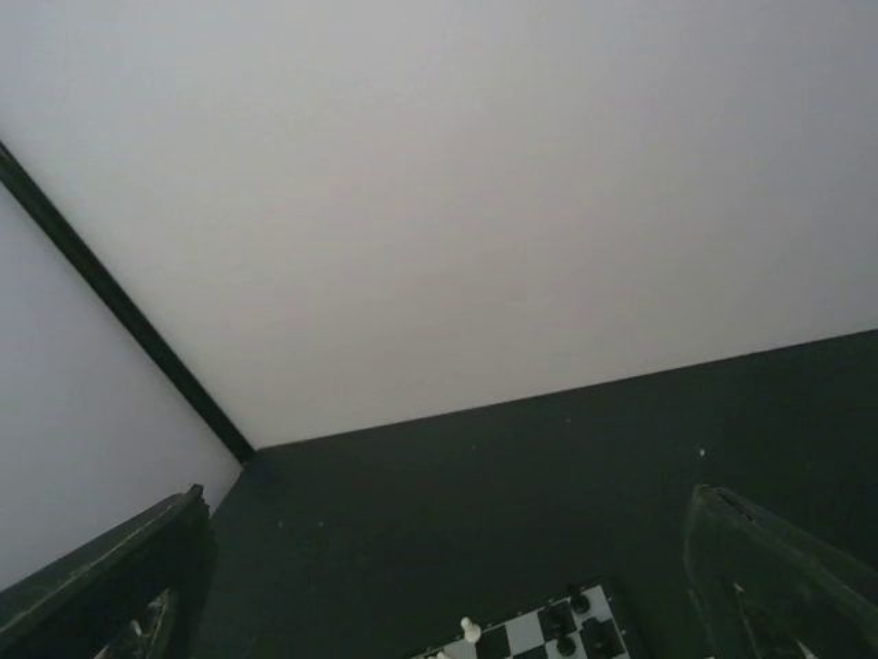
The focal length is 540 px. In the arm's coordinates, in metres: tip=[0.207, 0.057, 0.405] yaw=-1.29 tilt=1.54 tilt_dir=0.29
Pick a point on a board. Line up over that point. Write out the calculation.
Board: at (601, 632)
Going straight down, the gripper lands: below the picture
Gap right in the picture ≈ -0.037 m
Gap up in the picture ≈ 0.211 m
Picture right, in the arm's axes = (cos(yaw), sin(yaw)) = (cos(-1.29), sin(-1.29)) = (0.277, -0.961)
Picture up, in the arm's axes = (-sin(yaw), cos(yaw)) = (0.961, 0.277)
Move = gap right × picture right + gap up × picture up = -0.037 × (0.277, -0.961) + 0.211 × (0.961, 0.277) = (0.193, 0.094) m
New position = tip + move = (0.207, 0.057) + (0.193, 0.094) = (0.400, 0.151) m
Distance to move = √(0.193² + 0.094²) = 0.215 m
Lined up to begin with (within 0.02 m)? 0.215 ≥ 0.02, so no
